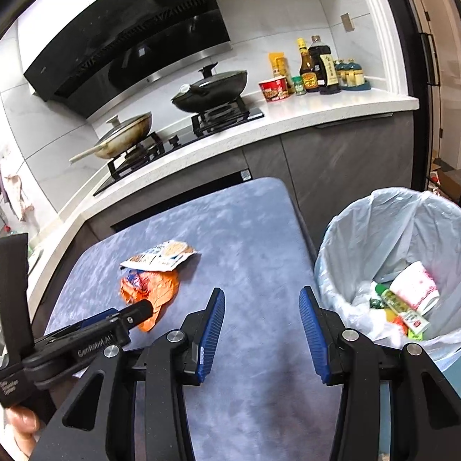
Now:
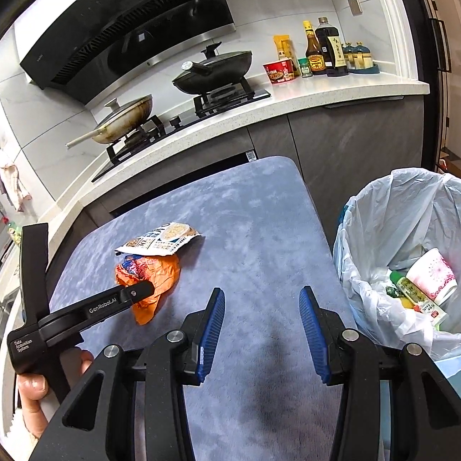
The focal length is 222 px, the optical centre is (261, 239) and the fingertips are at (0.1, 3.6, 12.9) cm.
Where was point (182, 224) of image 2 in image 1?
[180, 242]
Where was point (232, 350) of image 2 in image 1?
[223, 354]
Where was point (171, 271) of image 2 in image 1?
[171, 284]
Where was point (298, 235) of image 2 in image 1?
[282, 253]
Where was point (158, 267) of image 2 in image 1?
[159, 281]
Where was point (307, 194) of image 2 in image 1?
[294, 214]
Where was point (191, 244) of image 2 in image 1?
[189, 260]
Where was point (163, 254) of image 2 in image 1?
[164, 270]
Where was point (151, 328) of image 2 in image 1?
[152, 333]
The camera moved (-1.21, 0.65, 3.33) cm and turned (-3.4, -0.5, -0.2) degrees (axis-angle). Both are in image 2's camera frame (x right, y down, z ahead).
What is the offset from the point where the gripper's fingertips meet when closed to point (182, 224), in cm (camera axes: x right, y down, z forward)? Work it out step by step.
Same point in image 1: (180, 242)
Lens distortion: small
Without the rotation = (180, 242) rotated by (3.4, 0.5, 0.2) degrees = (182, 229)
Disparity in y = 229 - 224 = 5 px, too small to triangulate
Estimated depth: about 31.3 cm
Right of the camera: about -11.8 cm
Down from the camera: about -2.2 cm
From the fingertips = (right, down, depth) - fingertips = (-11.8, -2.2, 31.3) - (0.1, 3.6, 12.9) = (-11.9, -5.8, 18.4) cm
Would the fingertips close on that exact spot? no
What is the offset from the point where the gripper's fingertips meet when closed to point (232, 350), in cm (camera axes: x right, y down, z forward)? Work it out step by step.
Same point in image 1: (223, 354)
Lens distortion: too large to triangulate
Estimated depth: about 18.4 cm
Right of the camera: about -2.7 cm
Down from the camera: about 10.2 cm
From the fingertips = (right, down, depth) - fingertips = (-2.7, 10.2, 18.4) - (0.1, 3.6, 12.9) = (-2.8, 6.6, 5.5) cm
Would the fingertips close on that exact spot? no
